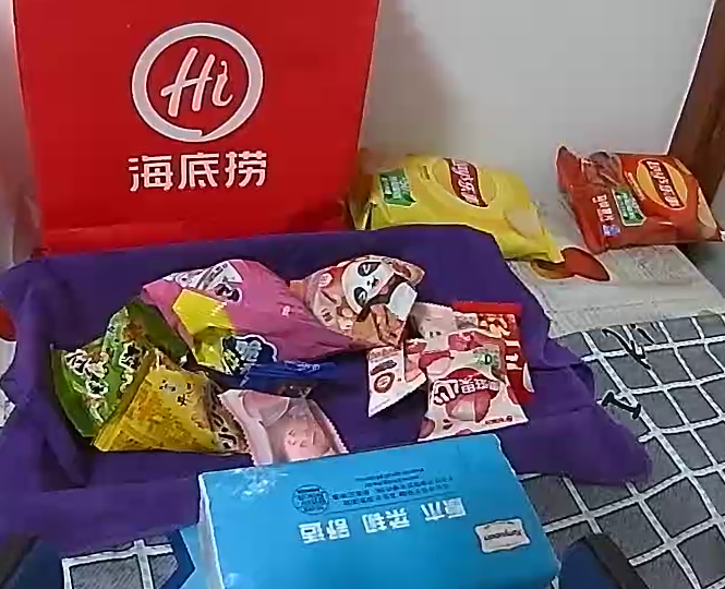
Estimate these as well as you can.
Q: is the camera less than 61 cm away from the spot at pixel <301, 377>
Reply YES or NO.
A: YES.
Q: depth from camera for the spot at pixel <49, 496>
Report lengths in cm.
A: It's roughly 28.7 cm from the lens.
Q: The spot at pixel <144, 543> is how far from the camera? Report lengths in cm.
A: Looks like 31.6 cm.
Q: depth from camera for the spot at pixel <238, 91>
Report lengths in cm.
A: It's 42.0 cm away.
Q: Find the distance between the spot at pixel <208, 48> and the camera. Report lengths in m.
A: Maybe 0.396 m.
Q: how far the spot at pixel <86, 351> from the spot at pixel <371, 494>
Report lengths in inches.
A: About 7.7 in, straight-line.
